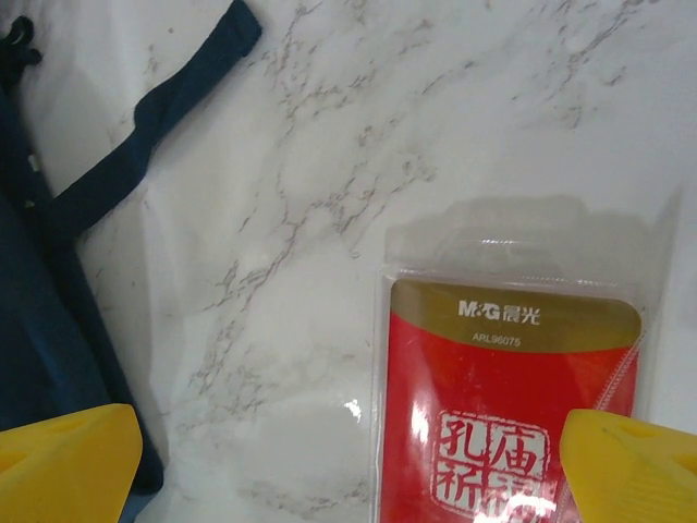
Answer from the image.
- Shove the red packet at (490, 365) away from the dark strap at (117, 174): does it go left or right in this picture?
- Right
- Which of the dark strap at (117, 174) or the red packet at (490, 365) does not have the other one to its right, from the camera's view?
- The red packet
